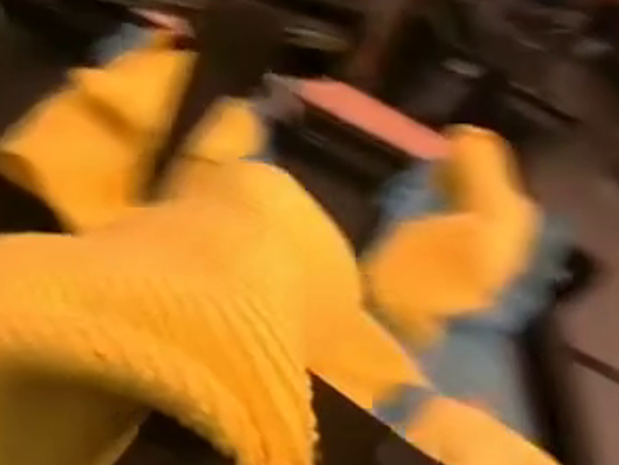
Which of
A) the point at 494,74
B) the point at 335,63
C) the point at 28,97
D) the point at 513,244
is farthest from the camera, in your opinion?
the point at 494,74

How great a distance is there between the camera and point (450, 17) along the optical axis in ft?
7.809

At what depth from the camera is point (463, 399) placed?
558 millimetres

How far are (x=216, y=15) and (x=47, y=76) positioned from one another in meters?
0.394

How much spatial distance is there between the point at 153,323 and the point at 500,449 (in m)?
0.372

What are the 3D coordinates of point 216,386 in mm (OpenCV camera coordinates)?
(-11, 18, 77)

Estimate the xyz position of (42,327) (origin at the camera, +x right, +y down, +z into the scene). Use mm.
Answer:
(-33, 12, 80)

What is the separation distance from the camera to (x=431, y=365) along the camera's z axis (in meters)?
0.554

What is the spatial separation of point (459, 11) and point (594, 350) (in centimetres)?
124.1

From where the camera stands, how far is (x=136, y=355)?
7.8cm

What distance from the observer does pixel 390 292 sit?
1.788 ft

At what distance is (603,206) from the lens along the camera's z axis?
3419 mm

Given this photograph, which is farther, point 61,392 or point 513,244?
point 513,244

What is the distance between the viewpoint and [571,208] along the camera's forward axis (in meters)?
3.216

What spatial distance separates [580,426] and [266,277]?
575mm

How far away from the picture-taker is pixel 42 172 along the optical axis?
1.363ft

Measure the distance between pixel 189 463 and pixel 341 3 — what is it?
183mm

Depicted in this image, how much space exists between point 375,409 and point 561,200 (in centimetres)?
298.5

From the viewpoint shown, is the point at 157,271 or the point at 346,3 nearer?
the point at 157,271

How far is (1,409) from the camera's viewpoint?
0.284 ft

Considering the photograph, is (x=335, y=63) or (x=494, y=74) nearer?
(x=335, y=63)

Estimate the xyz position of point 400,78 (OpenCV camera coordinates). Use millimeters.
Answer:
(278, -496, 2307)

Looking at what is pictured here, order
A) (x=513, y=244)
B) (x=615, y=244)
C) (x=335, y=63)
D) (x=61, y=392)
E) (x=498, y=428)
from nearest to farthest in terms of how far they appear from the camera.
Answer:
1. (x=61, y=392)
2. (x=335, y=63)
3. (x=498, y=428)
4. (x=513, y=244)
5. (x=615, y=244)
